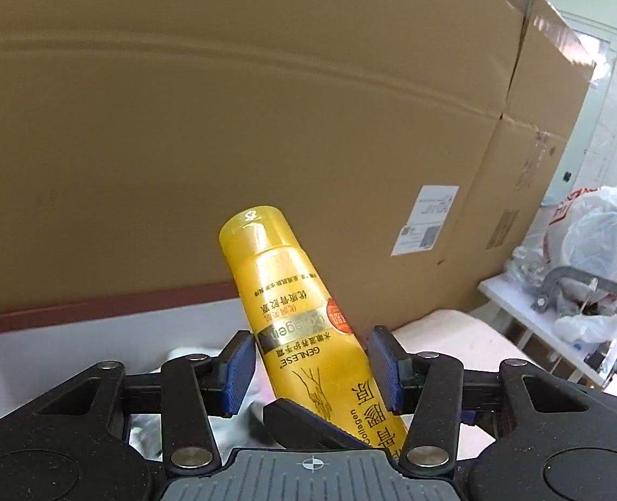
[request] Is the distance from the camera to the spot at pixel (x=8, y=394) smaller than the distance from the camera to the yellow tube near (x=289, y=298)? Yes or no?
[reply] No
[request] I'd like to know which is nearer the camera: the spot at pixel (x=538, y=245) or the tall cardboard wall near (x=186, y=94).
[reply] Looks like the tall cardboard wall near (x=186, y=94).
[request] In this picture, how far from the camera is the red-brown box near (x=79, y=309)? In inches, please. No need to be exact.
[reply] 11 in, roughly.
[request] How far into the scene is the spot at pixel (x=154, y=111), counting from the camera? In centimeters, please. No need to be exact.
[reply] It's about 23 cm away.
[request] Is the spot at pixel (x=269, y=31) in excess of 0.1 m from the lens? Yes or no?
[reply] Yes
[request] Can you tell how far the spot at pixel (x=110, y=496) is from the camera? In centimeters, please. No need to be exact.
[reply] Close to 5 cm.
